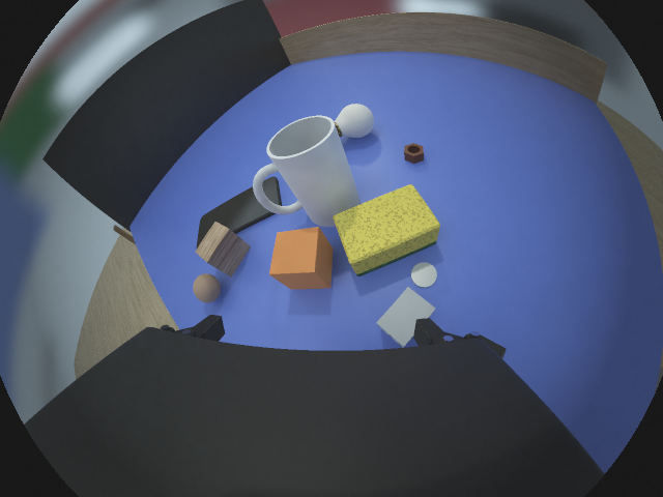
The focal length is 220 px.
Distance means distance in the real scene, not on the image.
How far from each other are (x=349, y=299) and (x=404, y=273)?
0.058m

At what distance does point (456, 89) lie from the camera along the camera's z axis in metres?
0.330

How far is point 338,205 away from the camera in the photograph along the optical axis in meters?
0.225

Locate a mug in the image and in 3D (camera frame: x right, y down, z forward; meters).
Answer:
(310, 170), at (-0.018, -0.066, 0.179)

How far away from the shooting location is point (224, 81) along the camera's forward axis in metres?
0.596

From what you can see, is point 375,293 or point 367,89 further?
point 367,89

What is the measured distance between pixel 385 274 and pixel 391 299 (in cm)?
2.5

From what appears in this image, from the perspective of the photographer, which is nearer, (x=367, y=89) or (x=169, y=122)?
(x=367, y=89)

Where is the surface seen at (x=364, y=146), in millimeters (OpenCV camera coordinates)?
(49, -154, 306)

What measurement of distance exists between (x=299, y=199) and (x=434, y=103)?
0.332m

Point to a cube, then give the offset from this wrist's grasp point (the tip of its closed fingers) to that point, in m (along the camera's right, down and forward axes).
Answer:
(303, 259), offset (-0.017, -0.034, 0.081)

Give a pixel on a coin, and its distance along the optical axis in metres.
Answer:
(424,274), 0.193 metres

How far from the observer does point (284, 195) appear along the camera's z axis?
1.003 ft

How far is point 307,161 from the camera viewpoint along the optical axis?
0.170m

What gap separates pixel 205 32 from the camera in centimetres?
41.9

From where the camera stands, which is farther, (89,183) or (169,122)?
(169,122)

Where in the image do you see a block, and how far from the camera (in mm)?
[404, 316], 151 mm

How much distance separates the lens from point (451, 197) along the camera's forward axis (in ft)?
0.733

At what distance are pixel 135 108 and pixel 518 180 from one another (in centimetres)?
93.5

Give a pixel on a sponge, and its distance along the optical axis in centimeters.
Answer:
(386,229), 19.0 centimeters

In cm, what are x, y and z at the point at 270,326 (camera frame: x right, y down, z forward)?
(-6.4, 8.3, 21.8)

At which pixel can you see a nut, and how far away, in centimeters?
(413,156), 25.1 centimeters

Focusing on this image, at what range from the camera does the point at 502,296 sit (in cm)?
15.9
